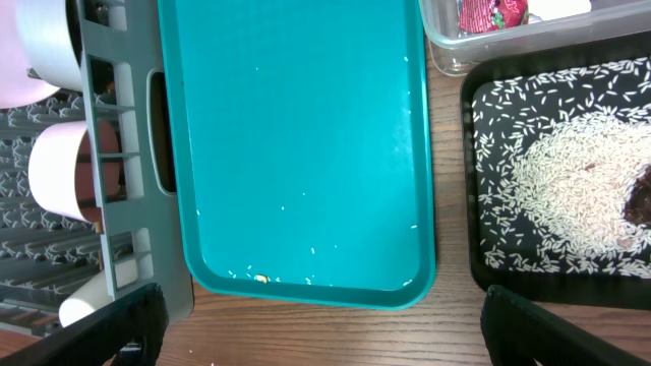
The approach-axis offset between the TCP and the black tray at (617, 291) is 0.128 metres.
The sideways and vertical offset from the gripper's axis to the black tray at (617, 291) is 0.230 metres to the right and 0.113 metres down.
